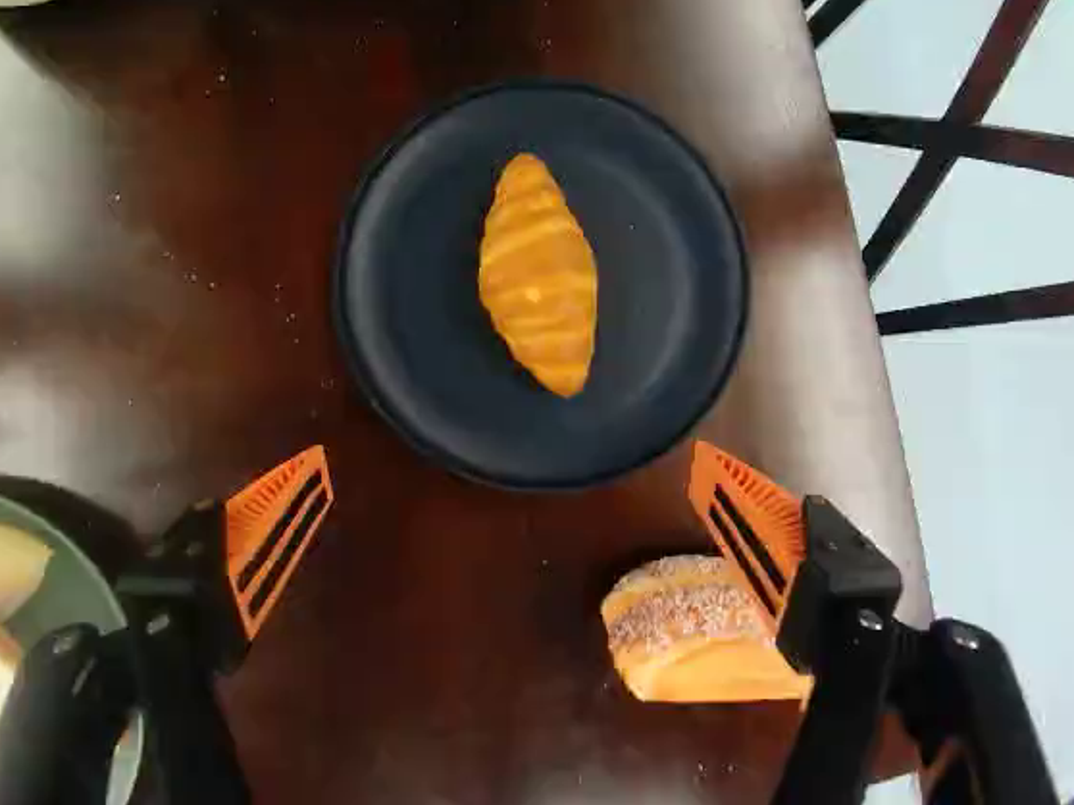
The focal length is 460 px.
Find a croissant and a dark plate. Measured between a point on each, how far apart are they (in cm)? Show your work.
Croissant: pixel (539, 278), depth ≈ 25.1 cm
Dark plate: pixel (405, 297), depth ≈ 28.9 cm
Offset across the image ≈ 8.3 cm
Depth offset = 28.9 − 25.1 = 3.8 cm
Distance = √(offset across the image² + depth offset²) = √(8.3² + 3.8²) = 9.1 cm
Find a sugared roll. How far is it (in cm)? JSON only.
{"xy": [693, 624], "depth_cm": 23.8}
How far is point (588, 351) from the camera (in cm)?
26.8
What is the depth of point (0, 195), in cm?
28.2
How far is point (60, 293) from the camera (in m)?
0.282
